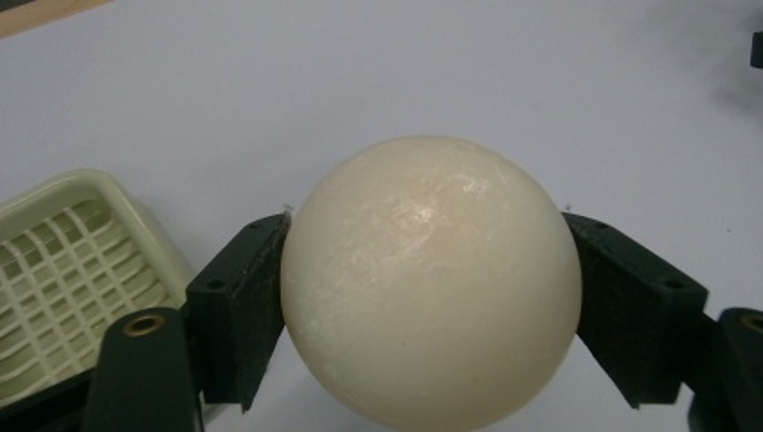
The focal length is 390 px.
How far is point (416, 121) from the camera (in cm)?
24.5
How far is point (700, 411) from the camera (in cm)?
6.5
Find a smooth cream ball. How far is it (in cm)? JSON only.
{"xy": [430, 265], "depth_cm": 7.2}
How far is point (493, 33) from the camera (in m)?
0.291
